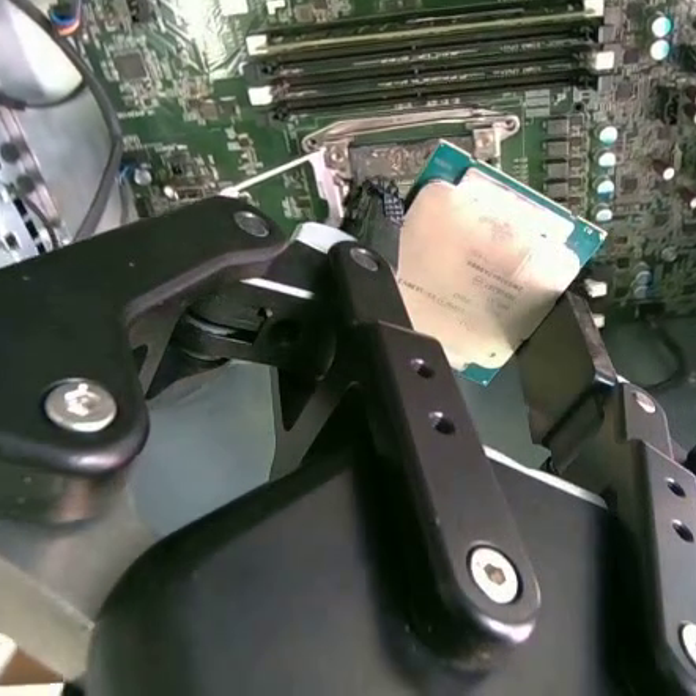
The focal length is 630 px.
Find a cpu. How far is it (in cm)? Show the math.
Pixel: (488, 271)
Endpoints: (401, 225), (548, 311)
Apparent size = sqrt((548 - 401)^2 + (311 - 225)^2) = 170 px
True size ≈ 4.3 cm
Distance from the camera = focal length * true size / apparent size = 630 * 4.3 / 170 = 15.9 cm
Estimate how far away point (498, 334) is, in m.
0.162
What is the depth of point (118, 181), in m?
0.313
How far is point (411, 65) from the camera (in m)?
0.276
